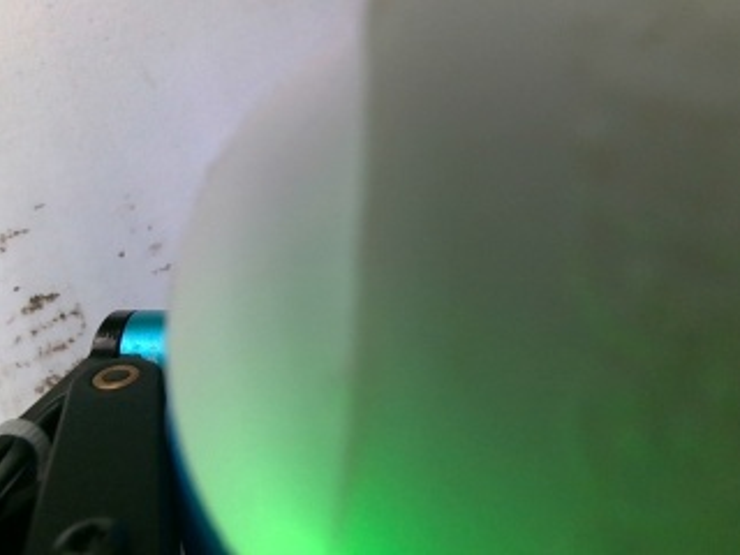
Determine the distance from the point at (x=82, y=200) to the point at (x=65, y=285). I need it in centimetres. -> 3.9 cm.
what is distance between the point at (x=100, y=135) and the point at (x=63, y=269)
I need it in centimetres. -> 6.5 cm.
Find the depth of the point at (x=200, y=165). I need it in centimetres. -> 22.4 cm.
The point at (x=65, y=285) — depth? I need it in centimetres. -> 20.7 cm.
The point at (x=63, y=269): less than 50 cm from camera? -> Yes.
